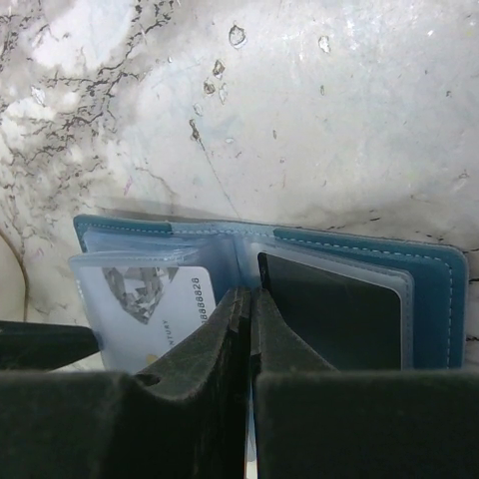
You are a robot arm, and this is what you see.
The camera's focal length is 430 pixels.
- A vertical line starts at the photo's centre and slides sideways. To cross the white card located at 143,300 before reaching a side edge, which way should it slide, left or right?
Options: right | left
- left
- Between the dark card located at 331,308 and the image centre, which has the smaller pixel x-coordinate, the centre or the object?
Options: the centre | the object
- the centre
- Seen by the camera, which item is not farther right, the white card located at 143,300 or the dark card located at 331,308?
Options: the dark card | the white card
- the white card
